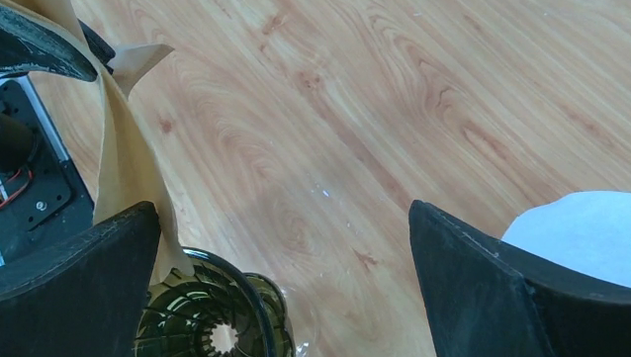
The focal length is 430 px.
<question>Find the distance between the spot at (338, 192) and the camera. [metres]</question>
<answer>0.425</answer>
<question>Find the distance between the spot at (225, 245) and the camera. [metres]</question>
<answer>0.427</answer>
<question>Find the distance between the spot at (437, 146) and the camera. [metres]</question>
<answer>0.422</answer>
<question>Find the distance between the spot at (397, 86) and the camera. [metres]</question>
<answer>0.444</answer>
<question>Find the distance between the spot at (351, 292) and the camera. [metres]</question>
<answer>0.400</answer>
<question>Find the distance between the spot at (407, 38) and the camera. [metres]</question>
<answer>0.455</answer>
